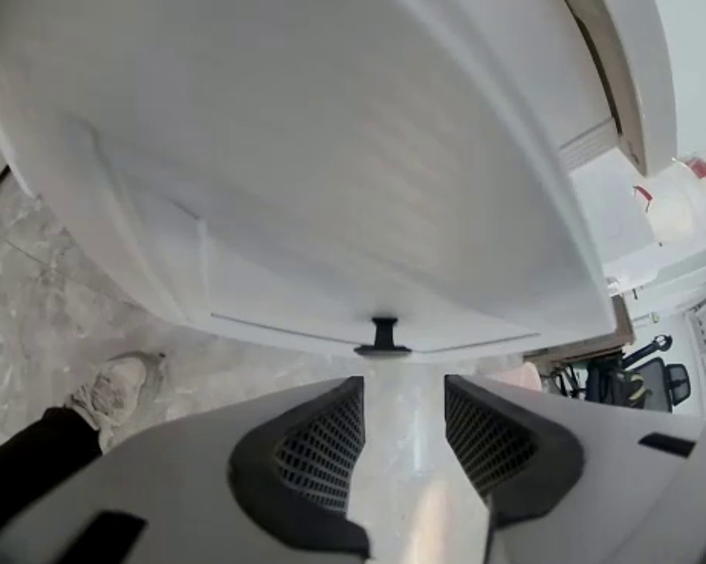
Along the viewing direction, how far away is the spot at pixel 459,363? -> 38.7 inches.
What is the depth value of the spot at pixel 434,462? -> 28.6 inches.
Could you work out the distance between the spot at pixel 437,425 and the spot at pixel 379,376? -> 13.6 inches.
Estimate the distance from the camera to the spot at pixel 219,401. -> 21.5 inches.
